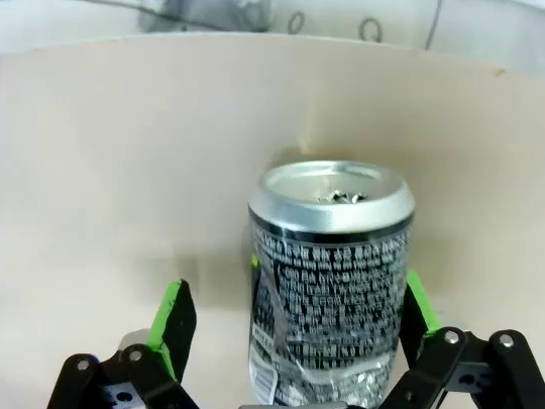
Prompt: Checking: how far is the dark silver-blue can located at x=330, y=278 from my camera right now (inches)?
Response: 4 inches

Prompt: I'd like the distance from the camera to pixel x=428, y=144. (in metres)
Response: 0.13 metres

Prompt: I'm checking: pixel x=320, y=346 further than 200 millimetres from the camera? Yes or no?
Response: no

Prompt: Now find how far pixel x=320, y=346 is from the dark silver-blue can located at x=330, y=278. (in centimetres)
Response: 2 centimetres

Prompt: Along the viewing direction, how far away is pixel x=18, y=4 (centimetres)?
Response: 80 centimetres

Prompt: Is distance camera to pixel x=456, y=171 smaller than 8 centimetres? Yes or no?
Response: no

